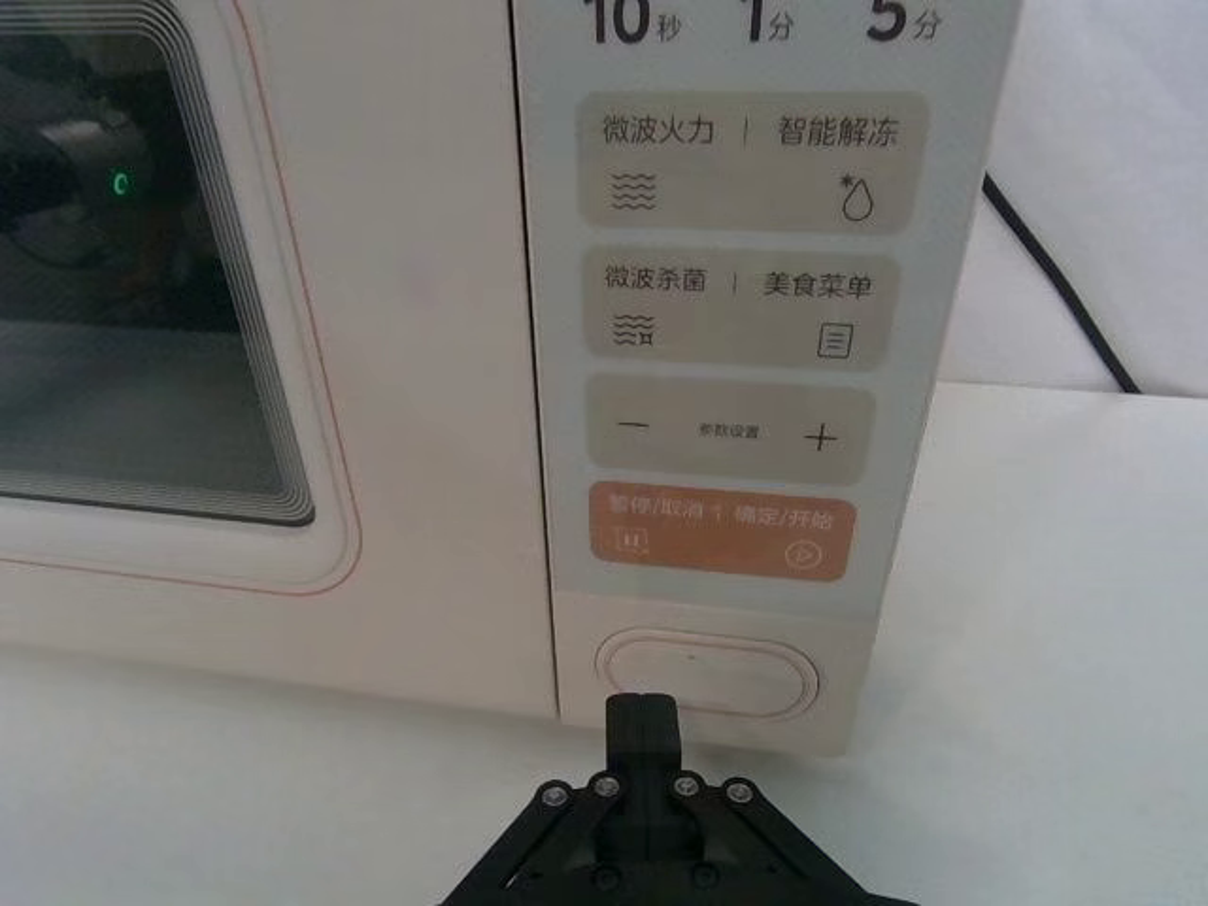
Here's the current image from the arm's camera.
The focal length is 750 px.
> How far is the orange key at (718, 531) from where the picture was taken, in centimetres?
16.9 centimetres
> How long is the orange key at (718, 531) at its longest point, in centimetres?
6.0 centimetres
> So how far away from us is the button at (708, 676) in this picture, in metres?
0.194 metres
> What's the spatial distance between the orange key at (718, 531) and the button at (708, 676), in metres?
0.047 metres
